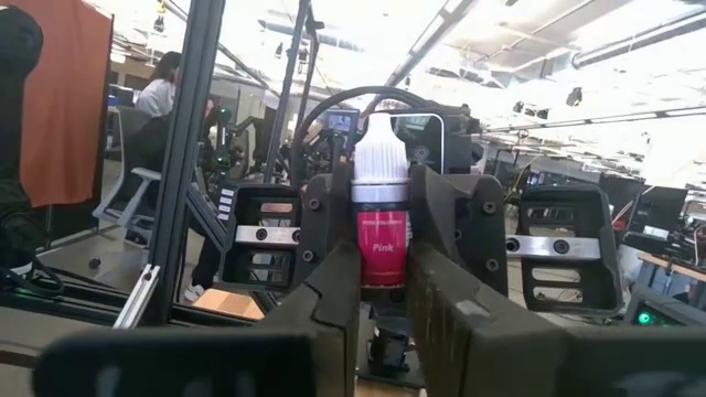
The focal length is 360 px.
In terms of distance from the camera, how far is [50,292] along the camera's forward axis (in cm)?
53.7

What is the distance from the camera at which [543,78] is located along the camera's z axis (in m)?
4.782

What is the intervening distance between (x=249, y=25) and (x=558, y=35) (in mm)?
3718

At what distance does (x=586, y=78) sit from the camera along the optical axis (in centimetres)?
456.3

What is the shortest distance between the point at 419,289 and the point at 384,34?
473.5 cm

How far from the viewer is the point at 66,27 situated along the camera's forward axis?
2035 millimetres

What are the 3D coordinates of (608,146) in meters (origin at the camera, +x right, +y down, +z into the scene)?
(3.248, -0.639, 4.468)

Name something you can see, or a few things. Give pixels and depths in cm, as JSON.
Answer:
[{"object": "pink bottle", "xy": [380, 215], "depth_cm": 9.7}]

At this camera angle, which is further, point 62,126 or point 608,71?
point 608,71

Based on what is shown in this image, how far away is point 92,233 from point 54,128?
3.021 ft

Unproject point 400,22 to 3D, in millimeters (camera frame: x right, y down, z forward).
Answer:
(581, -2083, 4241)

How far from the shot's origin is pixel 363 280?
0.322ft

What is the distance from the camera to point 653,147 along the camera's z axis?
4177mm

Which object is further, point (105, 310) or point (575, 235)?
point (105, 310)

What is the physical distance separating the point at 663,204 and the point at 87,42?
492.3cm

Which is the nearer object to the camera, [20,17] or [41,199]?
[20,17]

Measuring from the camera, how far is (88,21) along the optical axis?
2.198m

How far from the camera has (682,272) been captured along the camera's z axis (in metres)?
2.919
